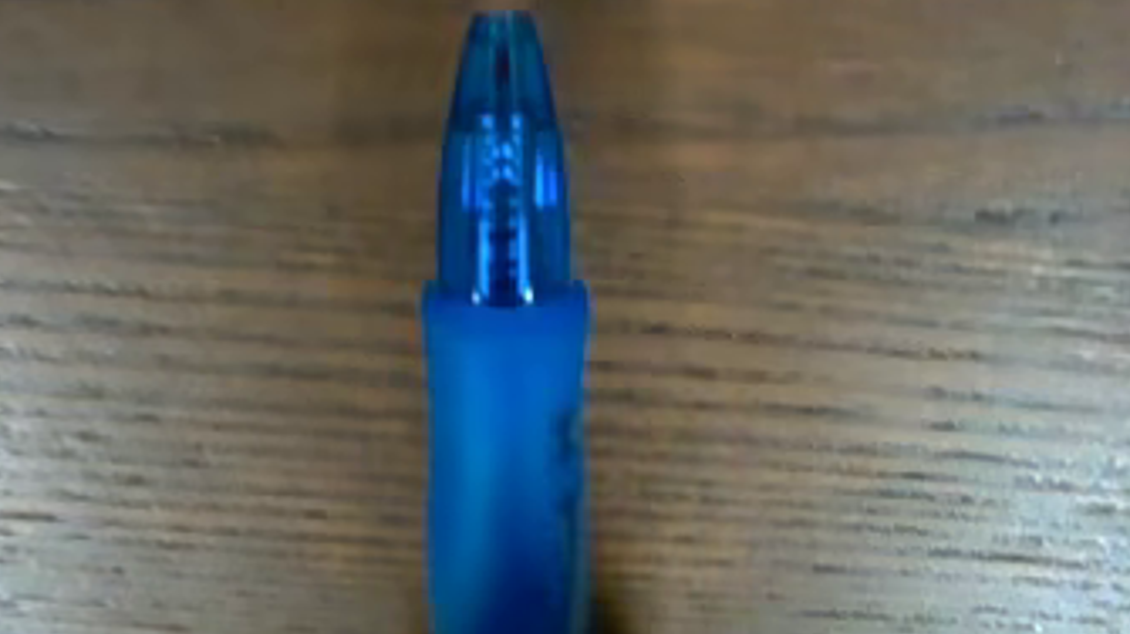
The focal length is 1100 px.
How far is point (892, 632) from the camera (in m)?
0.093
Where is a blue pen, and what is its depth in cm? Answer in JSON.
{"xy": [500, 298], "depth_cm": 7.1}
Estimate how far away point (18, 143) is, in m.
0.076
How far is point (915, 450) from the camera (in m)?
0.085
